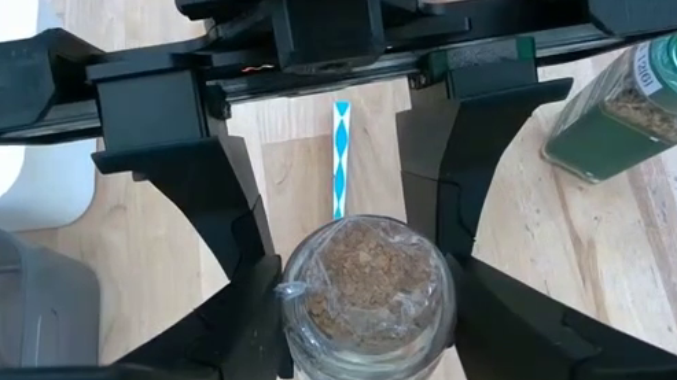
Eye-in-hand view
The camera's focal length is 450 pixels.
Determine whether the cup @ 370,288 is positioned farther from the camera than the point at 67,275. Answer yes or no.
No.

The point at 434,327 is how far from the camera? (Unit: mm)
Around 98 mm.

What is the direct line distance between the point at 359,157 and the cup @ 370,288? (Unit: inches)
Around 8.2 in.

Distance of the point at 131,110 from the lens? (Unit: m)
Around 0.097 m.

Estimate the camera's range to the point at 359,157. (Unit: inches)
Around 11.9 in.

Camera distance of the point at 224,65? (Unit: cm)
Around 10.6 cm.

